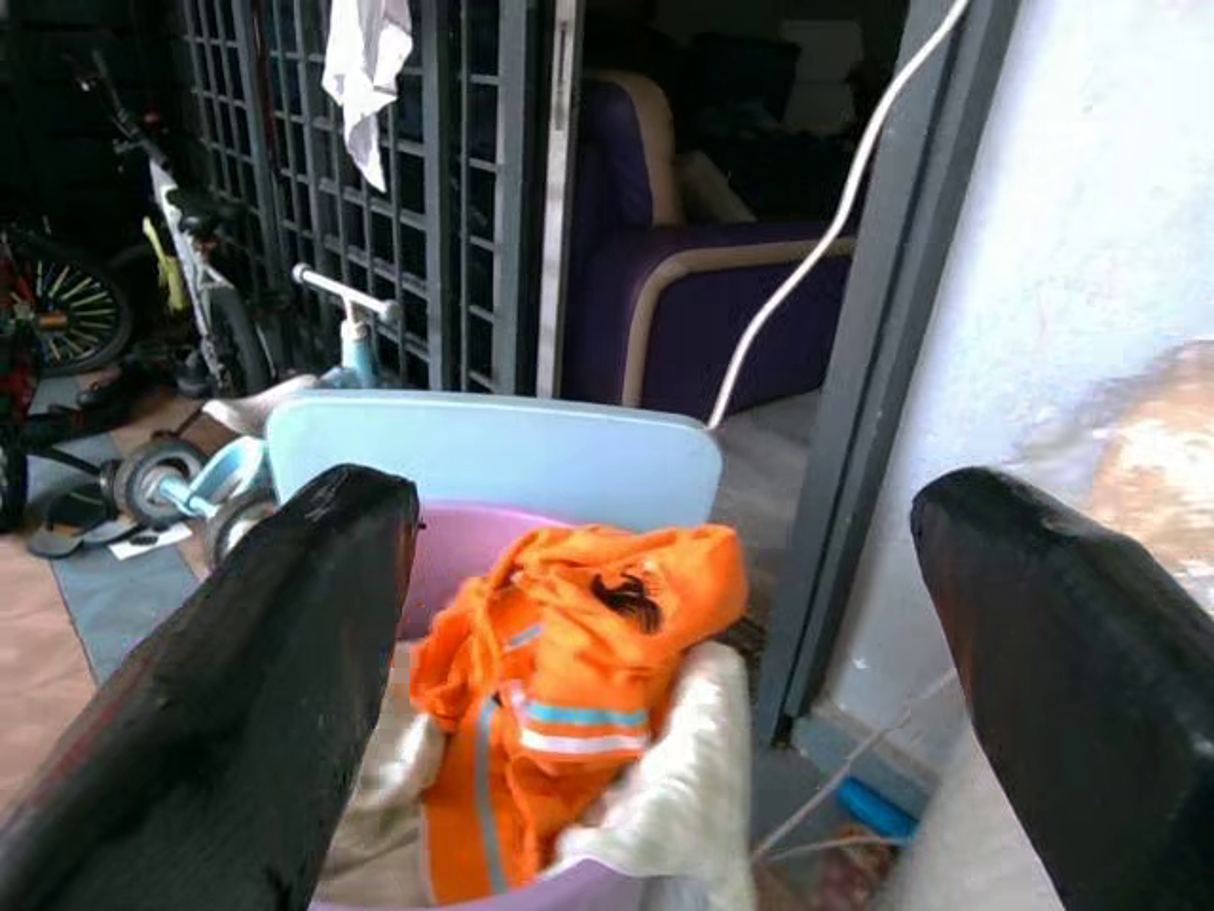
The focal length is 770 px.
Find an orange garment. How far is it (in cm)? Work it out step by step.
Position in the image: (545, 669)
Endpoints: (425, 819), (670, 529)
Apparent span = sqrt((670 - 425)**2 + (819 - 529)**2) = 380 px
Physical span ~ 21.4 cm
Depth = focal length * physical span / apparent span = 770 * 21.4 / 380 = 43.4 cm
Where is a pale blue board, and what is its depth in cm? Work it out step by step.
Position in the image: (562, 460)
Endpoints: (267, 435), (718, 477)
Apparent span = sqrt((718 - 267)**2 + (477 - 435)**2) = 453 px
Physical span ~ 35.6 cm
Depth = focal length * physical span / apparent span = 770 * 35.6 / 453 = 60.5 cm
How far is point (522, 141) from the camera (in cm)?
124.5
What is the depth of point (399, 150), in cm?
140.6
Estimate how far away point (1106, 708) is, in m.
0.067
